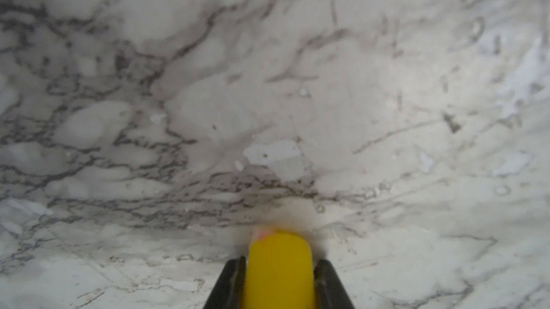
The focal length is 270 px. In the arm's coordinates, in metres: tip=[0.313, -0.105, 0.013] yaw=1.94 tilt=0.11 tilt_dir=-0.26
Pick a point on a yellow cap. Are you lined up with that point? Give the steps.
Yellow cap: pixel (278, 288)
Where the gripper would land: (274, 261)
Error right in the image ≈ 0.002 m
Error up in the image ≈ 0.016 m (measured parallel to the ground, though from here the point appears below the landing spot)
Image right, in the arm's axes = (cos(yaw), sin(yaw)) = (cos(1.94), sin(1.94)) = (-0.361, 0.933)
Image up, in the arm's axes = (-sin(yaw), cos(yaw)) = (-0.933, -0.361)
Move = error right × image right + error up × image up = 0.002 × (-0.361, 0.933) + 0.016 × (-0.933, -0.361) = (-0.016, -0.004) m
Goal = tip + move = (0.313, -0.105) + (-0.016, -0.004) = (0.297, -0.109) m
Length of the move = √((-0.016)² + (-0.004)²) = 0.016 m
Lined up (within 0.02 m)? 0.016 < 0.02, so yes
